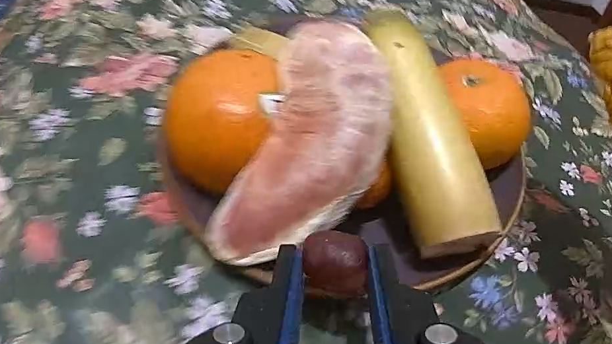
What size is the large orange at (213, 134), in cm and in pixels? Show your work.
Real span ≈ 6.0 cm
Endpoints: (201, 188), (233, 49)
Span in pixels = √((233 − 201)² + (188 − 49)²) = 143 px
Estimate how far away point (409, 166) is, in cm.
15.7
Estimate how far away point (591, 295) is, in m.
0.17
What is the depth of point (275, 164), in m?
0.15
